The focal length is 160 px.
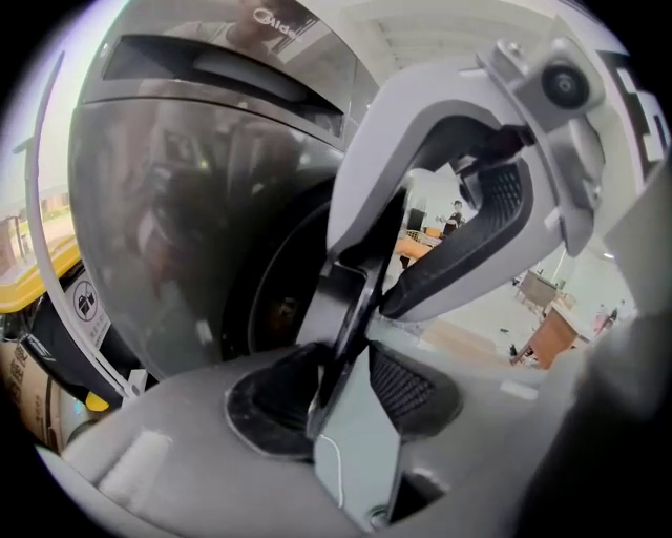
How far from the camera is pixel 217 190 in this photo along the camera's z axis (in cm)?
7.8

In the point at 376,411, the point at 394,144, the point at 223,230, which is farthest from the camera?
the point at 376,411

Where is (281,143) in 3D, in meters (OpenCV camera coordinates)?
(-0.043, -0.094, 0.097)

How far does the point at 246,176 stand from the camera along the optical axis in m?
0.089

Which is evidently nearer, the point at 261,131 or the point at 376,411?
the point at 261,131

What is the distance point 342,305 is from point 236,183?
10.3cm

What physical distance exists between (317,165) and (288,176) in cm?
3.6

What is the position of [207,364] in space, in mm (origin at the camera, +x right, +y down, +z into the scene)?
(-119, 86, 105)

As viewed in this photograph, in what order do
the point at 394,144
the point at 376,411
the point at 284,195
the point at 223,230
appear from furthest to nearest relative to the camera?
1. the point at 376,411
2. the point at 284,195
3. the point at 223,230
4. the point at 394,144

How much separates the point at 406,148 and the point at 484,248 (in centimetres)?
6.4

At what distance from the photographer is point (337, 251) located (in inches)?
3.76

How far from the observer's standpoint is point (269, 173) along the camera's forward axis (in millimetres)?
102

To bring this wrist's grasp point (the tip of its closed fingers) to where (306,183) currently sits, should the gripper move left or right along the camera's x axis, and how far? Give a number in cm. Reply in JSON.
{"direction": "left", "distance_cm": 3.8}

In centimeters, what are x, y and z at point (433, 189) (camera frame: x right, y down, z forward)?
(293.1, -246.5, 422.8)

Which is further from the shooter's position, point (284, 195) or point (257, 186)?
point (284, 195)

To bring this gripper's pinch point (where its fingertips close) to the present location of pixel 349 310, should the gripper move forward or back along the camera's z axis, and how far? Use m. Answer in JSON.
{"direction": "back", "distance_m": 0.027}

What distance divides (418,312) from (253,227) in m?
0.128

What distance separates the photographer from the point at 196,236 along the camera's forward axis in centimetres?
7.7

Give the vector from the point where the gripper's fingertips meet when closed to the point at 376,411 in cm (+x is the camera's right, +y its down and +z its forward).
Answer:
(13.2, 48.7, 35.8)

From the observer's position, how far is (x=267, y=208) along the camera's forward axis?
4.44 inches

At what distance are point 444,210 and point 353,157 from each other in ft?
16.816

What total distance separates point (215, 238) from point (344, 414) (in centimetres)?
69.4

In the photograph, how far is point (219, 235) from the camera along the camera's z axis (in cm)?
9.1

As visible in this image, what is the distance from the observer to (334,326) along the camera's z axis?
3.04 inches

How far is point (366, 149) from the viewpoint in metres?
0.069

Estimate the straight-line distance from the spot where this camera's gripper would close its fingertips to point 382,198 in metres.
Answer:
0.097

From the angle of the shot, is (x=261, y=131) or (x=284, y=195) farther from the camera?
(x=284, y=195)
